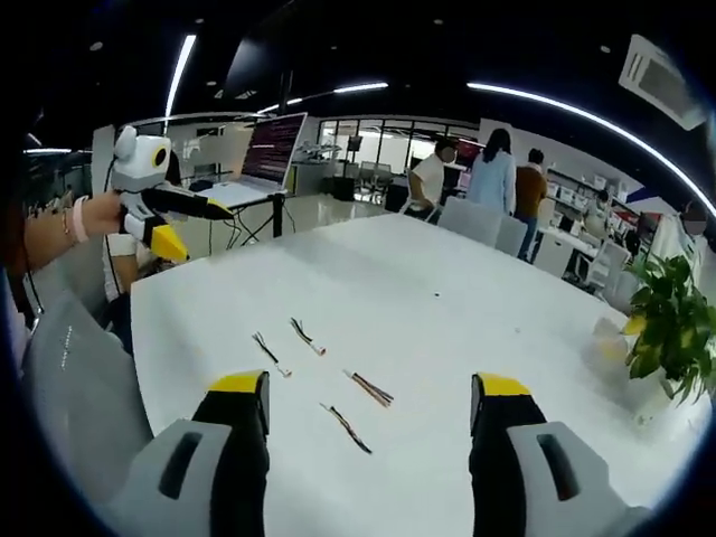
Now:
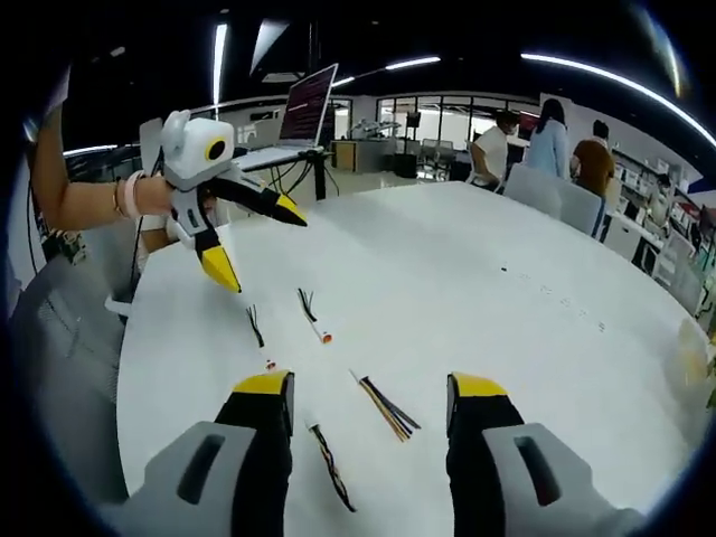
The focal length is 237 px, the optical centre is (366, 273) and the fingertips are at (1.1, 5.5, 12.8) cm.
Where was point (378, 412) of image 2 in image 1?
[368, 394]
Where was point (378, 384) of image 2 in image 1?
[363, 377]
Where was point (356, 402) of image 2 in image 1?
[351, 392]
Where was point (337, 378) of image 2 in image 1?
[334, 378]
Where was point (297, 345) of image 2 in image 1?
[301, 358]
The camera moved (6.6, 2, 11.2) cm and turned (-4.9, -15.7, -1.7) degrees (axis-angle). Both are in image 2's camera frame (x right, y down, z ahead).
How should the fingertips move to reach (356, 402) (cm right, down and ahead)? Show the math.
Same point in image 1: (351, 392)
Lens distortion: significant, but it mostly cancels in the depth
Without the rotation = (351, 392) rotated by (4.9, 15.7, 1.7) degrees = (413, 370)
Shift in x = 413 - 356 = 57 px
Pixels from centre = 413 - 366 = 47 px
Depth = (focal length * move right - pixels from centre * move ahead) / shift = (237 * 6.6 - 47 * 11.2) / 57 = (1564.2 - 526.4) / 57 = 1037.8 / 57 = 18.2 cm
Right of the camera ≈ -0.9 cm
Down from the camera ≈ 11.1 cm
Offset = (right, down, depth) - fingertips = (-0.9, 11.1, 18.2) - (1.1, 5.5, 12.8) = (-2.0, 5.6, 5.4) cm
If I closed now, would that point be between the fingertips? no
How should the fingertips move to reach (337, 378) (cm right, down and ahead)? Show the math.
Same point in image 1: (334, 378)
Lens distortion: small
Without the rotation = (334, 378) rotated by (4.9, 15.7, 1.7) degrees = (397, 354)
Shift in x = 397 - 337 = 60 px
Pixels from centre = 397 - 366 = 31 px
Depth = (focal length * move right - pixels from centre * move ahead) / shift = (237 * 6.6 - 31 * 11.2) / 60 = (1564.2 - 347.2) / 60 = 1217 / 60 = 20.3 cm
Right of the camera ≈ -2.7 cm
Down from the camera ≈ 9.7 cm
Offset = (right, down, depth) - fingertips = (-2.7, 9.7, 20.3) - (1.1, 5.5, 12.8) = (-3.8, 4.2, 7.5) cm
If I closed now, would that point be between the fingertips? no
